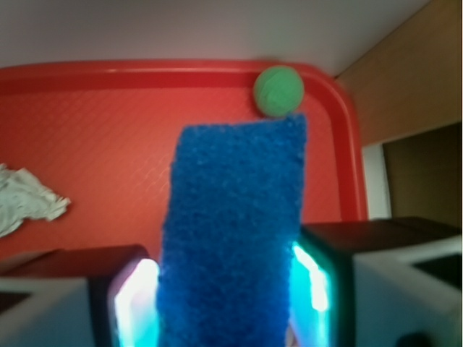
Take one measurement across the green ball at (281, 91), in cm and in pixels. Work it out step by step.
Actual size ≈ 4.0 cm
Edge pixels: (254, 91), (304, 91)
Apparent size = 304 - 254 = 50 px
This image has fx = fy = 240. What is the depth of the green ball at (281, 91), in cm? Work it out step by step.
Distance from the camera = focal length * actual size / apparent size = 240 * 4.0 / 50 = 19.2 cm
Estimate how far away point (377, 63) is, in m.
0.178
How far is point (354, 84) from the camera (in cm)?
20.6
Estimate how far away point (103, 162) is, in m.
0.192
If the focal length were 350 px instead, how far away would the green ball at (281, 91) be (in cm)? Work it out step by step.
Distance from the camera = focal length * actual size / apparent size = 350 * 4.0 / 50 = 28.0 cm
